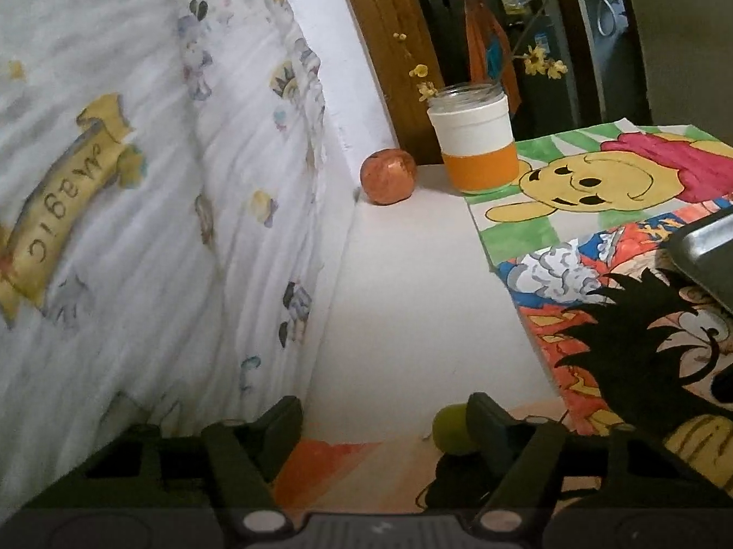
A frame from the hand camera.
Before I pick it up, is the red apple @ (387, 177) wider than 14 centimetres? No
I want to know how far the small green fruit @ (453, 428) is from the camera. 16.4 centimetres
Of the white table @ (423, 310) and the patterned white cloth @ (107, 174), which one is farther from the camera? The white table
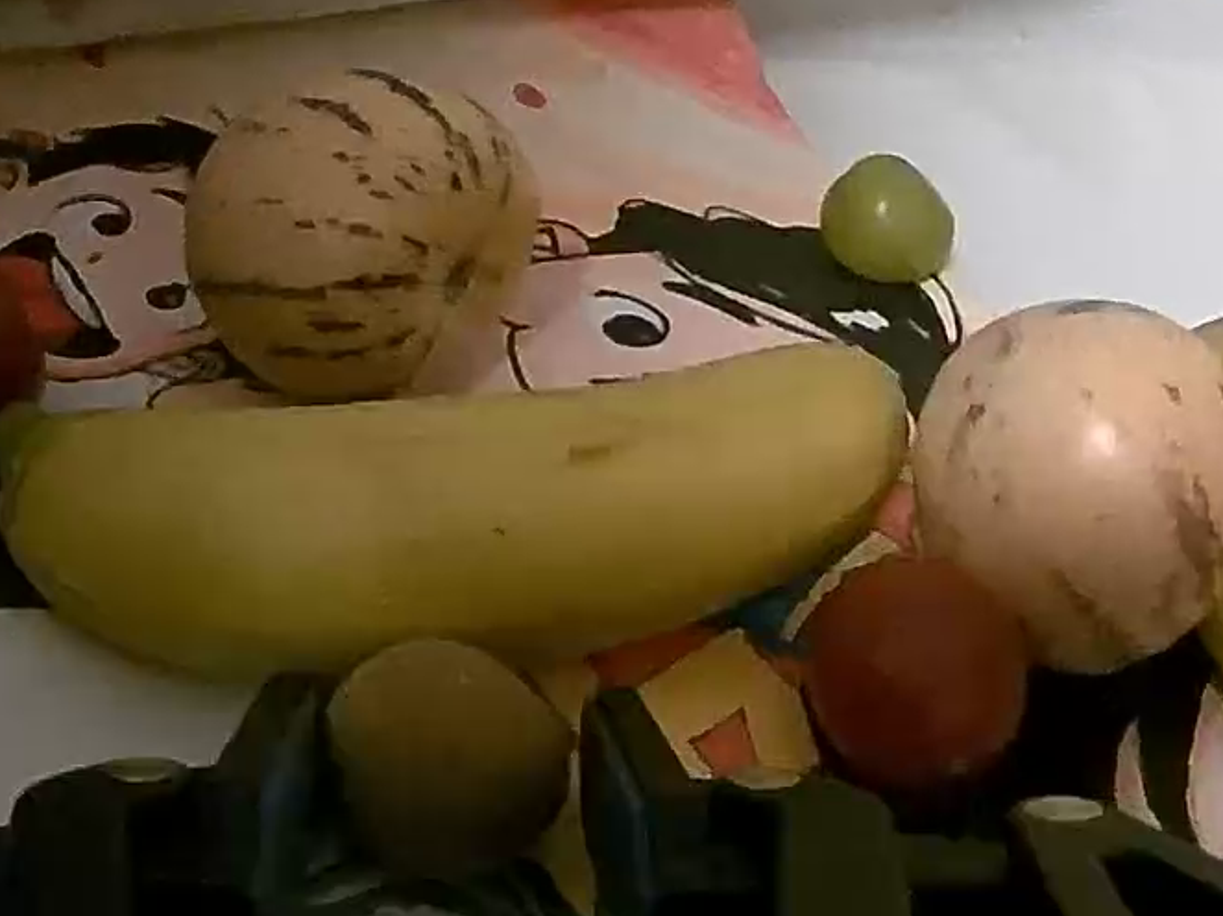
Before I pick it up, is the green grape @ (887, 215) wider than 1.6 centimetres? Yes
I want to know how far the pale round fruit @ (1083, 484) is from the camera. 16.5 centimetres
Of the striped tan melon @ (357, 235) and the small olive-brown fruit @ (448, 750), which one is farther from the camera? The striped tan melon
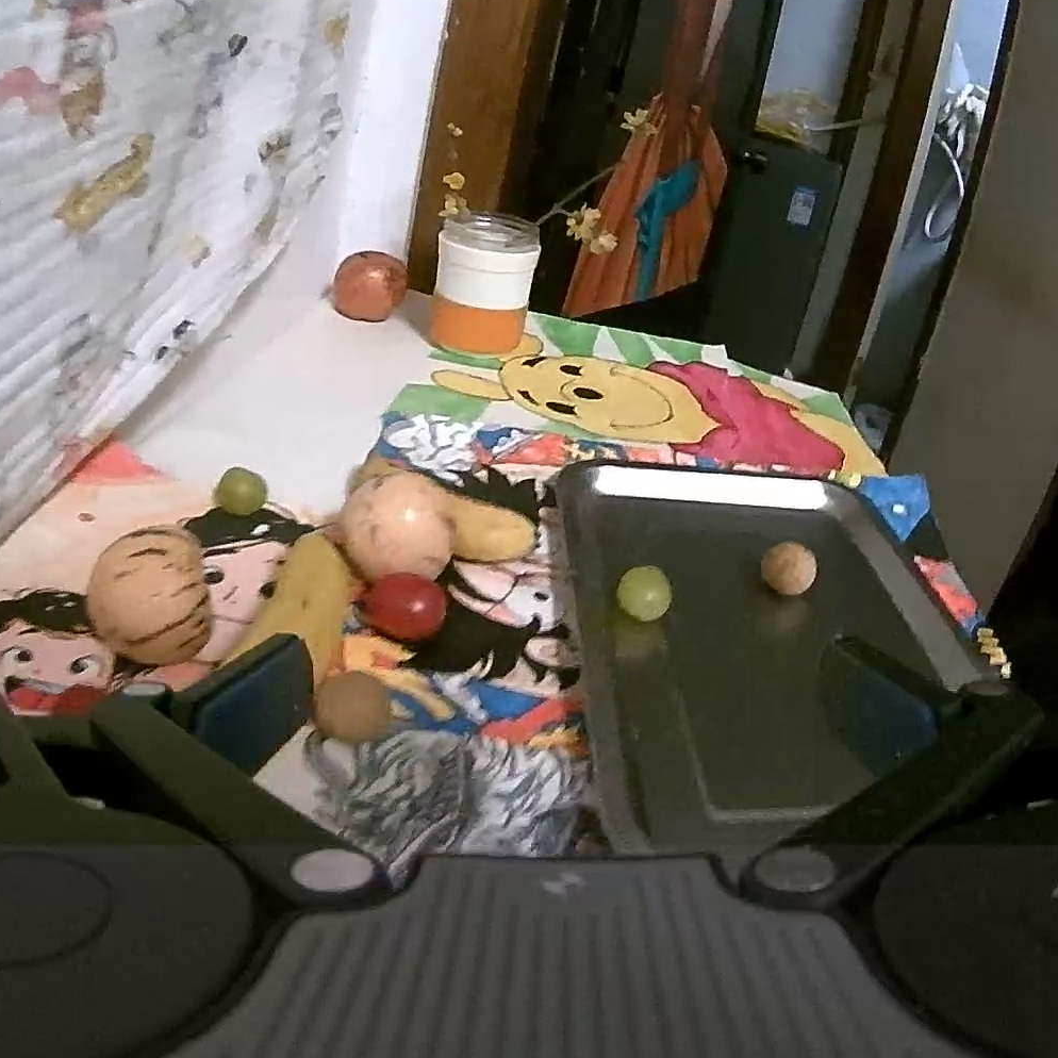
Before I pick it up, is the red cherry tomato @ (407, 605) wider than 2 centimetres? Yes
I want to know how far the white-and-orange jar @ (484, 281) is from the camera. 62.0 centimetres
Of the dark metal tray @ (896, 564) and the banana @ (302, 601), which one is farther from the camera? The dark metal tray
